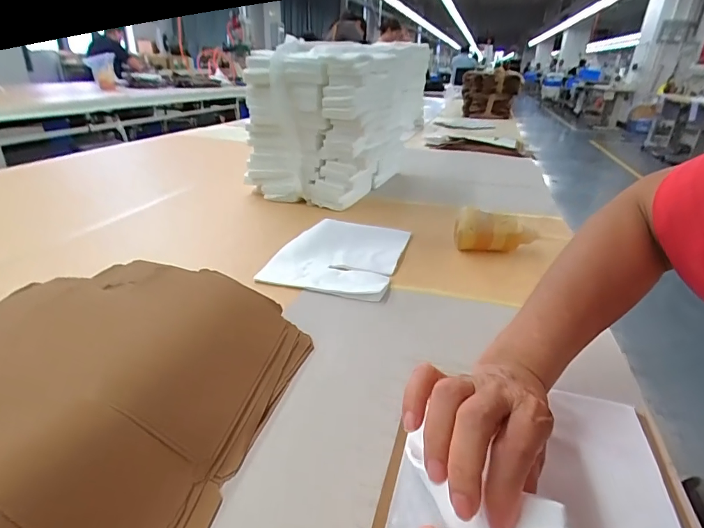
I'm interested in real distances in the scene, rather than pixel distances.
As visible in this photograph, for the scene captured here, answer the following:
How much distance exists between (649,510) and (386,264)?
0.384 meters

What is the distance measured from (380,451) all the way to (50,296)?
329 millimetres

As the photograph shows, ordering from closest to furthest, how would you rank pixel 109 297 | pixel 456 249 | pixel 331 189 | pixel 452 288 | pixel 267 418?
1. pixel 267 418
2. pixel 109 297
3. pixel 452 288
4. pixel 456 249
5. pixel 331 189

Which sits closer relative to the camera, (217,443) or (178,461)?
(178,461)

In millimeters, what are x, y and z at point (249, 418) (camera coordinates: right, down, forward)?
(-85, 127, 337)

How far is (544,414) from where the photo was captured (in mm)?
243

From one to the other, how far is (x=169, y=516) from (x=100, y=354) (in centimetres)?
14.1

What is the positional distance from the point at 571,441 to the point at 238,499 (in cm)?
25.6

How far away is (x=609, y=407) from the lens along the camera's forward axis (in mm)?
350

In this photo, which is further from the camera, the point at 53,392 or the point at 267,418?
the point at 267,418

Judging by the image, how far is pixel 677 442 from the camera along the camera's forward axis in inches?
46.09

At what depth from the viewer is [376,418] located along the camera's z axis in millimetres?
348

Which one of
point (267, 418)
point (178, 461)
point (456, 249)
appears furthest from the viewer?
point (456, 249)

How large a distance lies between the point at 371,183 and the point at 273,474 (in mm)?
761

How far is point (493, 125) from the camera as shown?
1.855 m

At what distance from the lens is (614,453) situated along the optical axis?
0.311m

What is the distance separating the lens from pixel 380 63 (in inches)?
30.03

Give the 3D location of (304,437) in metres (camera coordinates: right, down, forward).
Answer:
(-0.038, 0.138, 0.327)

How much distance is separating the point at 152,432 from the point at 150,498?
4.0 cm

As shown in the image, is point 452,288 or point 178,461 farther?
point 452,288

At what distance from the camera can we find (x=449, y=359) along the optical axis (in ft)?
1.400

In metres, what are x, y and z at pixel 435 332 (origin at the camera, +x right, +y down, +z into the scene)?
(0.095, 0.078, 0.467)

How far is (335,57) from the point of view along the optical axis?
704 millimetres
